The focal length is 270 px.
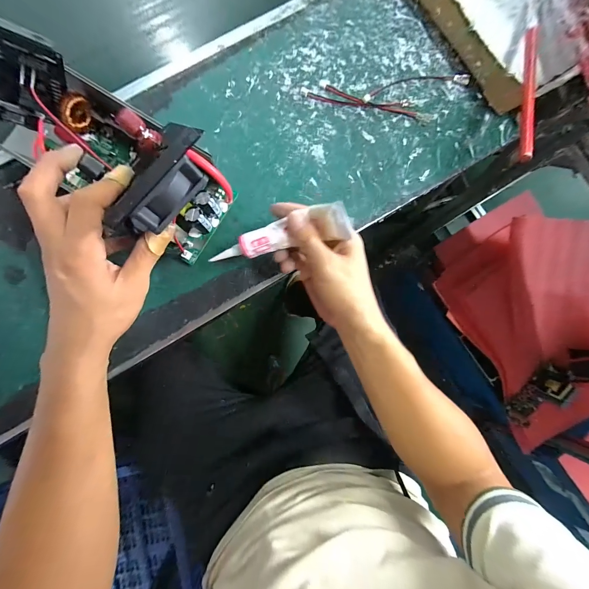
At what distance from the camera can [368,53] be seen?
0.33 meters

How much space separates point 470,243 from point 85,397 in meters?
0.92

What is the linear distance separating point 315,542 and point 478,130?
50.6 cm

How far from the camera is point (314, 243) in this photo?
0.24 metres

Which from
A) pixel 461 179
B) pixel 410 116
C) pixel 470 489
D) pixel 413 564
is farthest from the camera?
pixel 461 179

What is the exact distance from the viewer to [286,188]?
1.036ft

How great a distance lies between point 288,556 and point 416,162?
0.45 meters

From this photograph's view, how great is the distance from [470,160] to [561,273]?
28.27 inches

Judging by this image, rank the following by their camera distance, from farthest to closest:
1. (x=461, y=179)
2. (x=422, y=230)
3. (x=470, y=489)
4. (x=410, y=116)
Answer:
(x=422, y=230) > (x=461, y=179) > (x=410, y=116) > (x=470, y=489)

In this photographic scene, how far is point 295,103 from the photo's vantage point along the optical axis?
323 mm

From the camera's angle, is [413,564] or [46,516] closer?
[46,516]

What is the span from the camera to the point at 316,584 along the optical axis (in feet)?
0.82

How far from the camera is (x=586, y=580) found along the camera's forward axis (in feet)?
0.72

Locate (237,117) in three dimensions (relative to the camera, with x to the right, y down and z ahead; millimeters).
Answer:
(-68, -210, 323)

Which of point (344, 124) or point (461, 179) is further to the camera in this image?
point (461, 179)

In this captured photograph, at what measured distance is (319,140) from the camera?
12.64 inches

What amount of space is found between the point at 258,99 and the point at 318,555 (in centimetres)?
50.1

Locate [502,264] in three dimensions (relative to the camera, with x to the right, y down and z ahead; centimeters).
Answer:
(57.9, -8.5, 75.7)

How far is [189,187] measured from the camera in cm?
20.8

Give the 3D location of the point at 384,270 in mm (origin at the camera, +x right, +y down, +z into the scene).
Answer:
(408, -107, 1231)

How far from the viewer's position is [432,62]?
0.34 meters

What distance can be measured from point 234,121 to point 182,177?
0.552 feet

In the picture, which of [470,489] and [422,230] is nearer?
[470,489]
